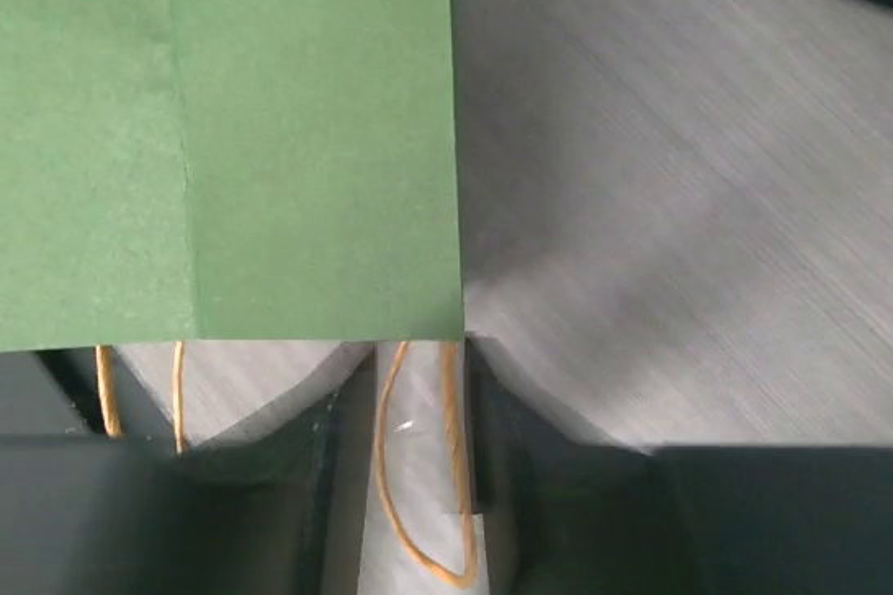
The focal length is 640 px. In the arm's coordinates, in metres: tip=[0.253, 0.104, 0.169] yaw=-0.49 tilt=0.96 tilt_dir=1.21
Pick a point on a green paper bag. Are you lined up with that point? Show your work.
Green paper bag: pixel (182, 87)
Where the gripper would land if lowered straight down: (488, 336)
Offset right in the picture: about -0.038 m
Offset up in the picture: about 0.051 m
Picture right, in the arm's axes = (cos(yaw), sin(yaw)) = (cos(-0.49), sin(-0.49)) = (0.882, -0.471)
Picture up, in the arm's axes = (-sin(yaw), cos(yaw)) = (0.471, 0.882)
Move = offset right * picture right + offset up * picture up = -0.038 * (0.882, -0.471) + 0.051 * (0.471, 0.882) = (-0.009, 0.063) m
Target = tip + move = (0.253, 0.104) + (-0.009, 0.063) = (0.244, 0.167) m
Distance to move = sqrt((-0.009)^2 + 0.063^2) = 0.064 m
Lined up (within 0.02 m)? 0.064 >= 0.02, so no
